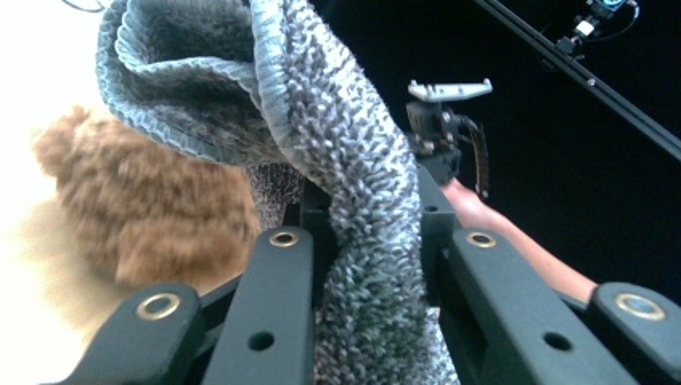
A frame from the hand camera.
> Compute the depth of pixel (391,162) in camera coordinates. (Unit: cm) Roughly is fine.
8 centimeters
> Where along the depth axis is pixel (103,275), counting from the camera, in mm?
220 millimeters
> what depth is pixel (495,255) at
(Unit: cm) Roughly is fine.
7 centimeters
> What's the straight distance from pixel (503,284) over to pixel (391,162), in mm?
34 millimeters
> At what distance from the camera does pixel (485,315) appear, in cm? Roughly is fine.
6 centimeters
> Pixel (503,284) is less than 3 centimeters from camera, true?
No
